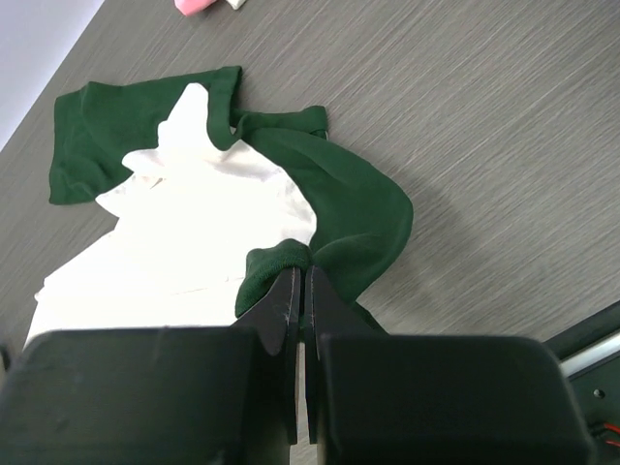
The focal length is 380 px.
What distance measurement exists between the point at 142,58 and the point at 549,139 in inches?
20.01

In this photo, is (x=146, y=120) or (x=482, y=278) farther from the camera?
(x=146, y=120)

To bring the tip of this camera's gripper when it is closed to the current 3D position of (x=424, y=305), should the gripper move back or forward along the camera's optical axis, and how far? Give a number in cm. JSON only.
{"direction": "forward", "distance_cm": 17.8}

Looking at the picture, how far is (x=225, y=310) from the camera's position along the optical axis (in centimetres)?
41.3

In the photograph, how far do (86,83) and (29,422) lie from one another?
2.240ft

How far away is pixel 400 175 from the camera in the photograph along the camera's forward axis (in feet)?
1.139

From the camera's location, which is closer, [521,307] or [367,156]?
[521,307]

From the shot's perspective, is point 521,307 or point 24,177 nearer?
point 521,307

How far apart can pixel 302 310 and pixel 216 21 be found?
475mm

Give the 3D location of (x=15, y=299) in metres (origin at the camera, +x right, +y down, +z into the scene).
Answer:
(-0.490, 0.112, 0.620)

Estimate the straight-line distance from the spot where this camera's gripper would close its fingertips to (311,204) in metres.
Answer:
0.221

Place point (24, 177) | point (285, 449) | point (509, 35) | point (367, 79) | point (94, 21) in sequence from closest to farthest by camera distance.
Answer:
1. point (285, 449)
2. point (509, 35)
3. point (367, 79)
4. point (94, 21)
5. point (24, 177)

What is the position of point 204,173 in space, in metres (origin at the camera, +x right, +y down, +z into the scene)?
(-0.111, -0.061, 0.395)

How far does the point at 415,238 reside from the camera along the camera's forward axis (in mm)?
336

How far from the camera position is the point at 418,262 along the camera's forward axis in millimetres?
333

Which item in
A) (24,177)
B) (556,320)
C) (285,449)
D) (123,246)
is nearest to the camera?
(285,449)

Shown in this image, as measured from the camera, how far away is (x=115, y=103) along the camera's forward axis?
0.522 m

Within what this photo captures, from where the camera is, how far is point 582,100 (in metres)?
0.288

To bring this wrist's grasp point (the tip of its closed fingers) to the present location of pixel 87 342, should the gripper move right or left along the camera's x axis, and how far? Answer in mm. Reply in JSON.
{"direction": "left", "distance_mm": 18}

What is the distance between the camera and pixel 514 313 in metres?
0.297

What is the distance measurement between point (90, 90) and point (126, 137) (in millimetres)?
110

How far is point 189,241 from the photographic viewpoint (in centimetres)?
44.1

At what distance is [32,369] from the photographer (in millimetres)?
32

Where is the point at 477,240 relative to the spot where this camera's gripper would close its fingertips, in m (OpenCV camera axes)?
(0.140, -0.011, 0.164)

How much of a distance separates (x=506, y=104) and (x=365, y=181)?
0.131 metres

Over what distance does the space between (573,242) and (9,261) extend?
800 millimetres

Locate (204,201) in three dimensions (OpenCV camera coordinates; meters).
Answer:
(-0.121, -0.034, 0.431)
